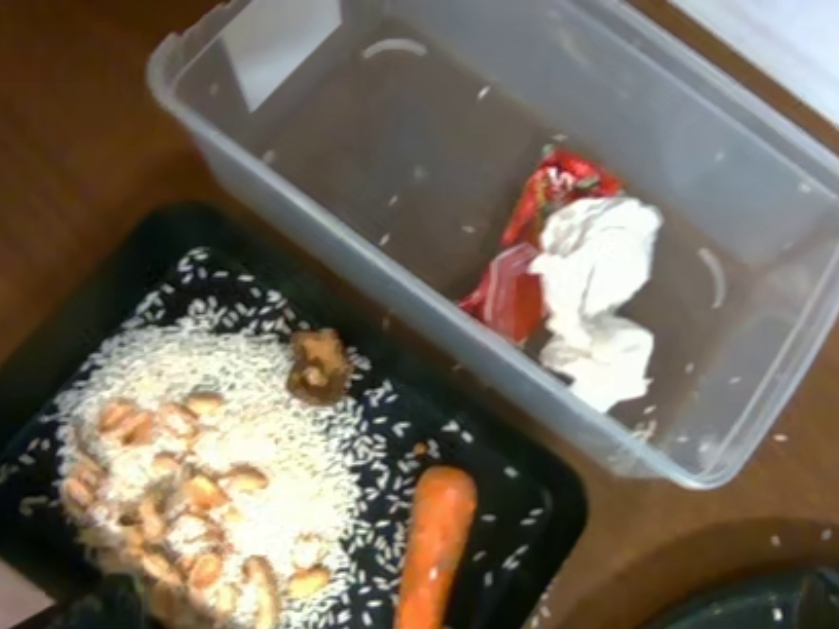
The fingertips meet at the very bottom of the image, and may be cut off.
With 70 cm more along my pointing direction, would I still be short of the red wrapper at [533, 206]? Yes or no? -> No.
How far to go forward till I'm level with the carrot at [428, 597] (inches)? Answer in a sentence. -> Ignoring sideways offset, the carrot at [428, 597] is ahead of the fingertips along the tool axis by 6.8 in.
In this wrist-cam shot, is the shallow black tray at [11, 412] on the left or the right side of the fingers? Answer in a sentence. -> The shallow black tray at [11, 412] is positioned to the gripper's left.
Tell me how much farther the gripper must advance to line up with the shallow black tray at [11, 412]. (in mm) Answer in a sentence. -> Moving straight along its axis, the tool tip reaches the level of the shallow black tray at [11, 412] after 218 mm.
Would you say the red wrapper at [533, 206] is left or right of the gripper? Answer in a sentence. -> To center on the red wrapper at [533, 206], the arm must translate right.
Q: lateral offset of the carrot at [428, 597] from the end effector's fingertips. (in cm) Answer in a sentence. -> Centering the tool tip on the carrot at [428, 597] calls for a sideways translation of 2.3 cm to the left.
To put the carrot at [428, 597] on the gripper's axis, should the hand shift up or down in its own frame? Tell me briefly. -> It's down in the gripper's frame.
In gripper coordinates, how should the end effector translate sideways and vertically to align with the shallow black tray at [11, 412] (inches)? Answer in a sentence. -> It's 9.2 in to the left and 3.6 in down in the gripper's frame.
